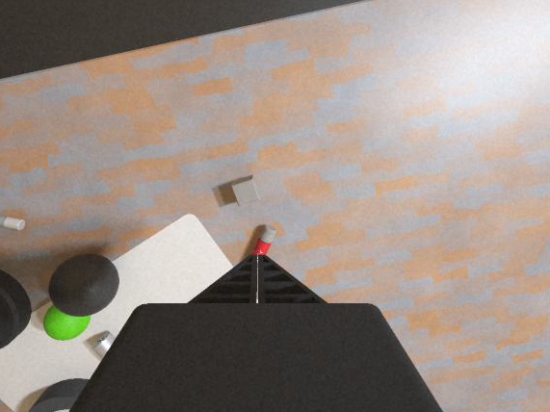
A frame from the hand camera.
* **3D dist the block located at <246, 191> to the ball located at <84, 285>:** 15.9 cm.
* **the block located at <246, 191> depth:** 27.9 cm.
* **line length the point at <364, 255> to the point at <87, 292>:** 25.9 cm.
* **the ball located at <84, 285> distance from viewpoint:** 26.2 cm.
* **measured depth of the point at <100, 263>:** 27.9 cm.
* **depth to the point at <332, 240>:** 31.8 cm.
